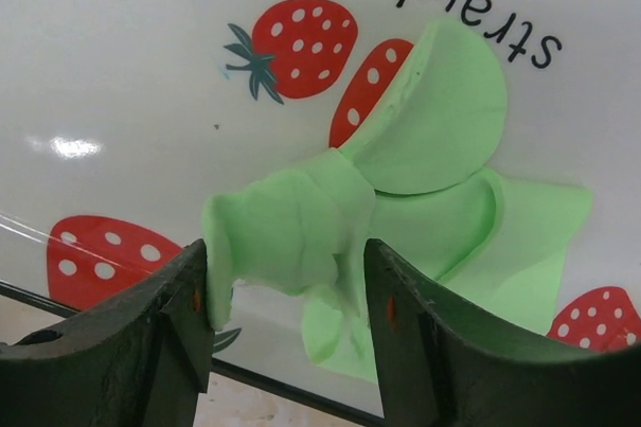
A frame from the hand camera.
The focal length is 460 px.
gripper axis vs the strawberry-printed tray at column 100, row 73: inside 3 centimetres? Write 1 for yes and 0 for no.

0

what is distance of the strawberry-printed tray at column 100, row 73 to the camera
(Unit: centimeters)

15.2 centimetres

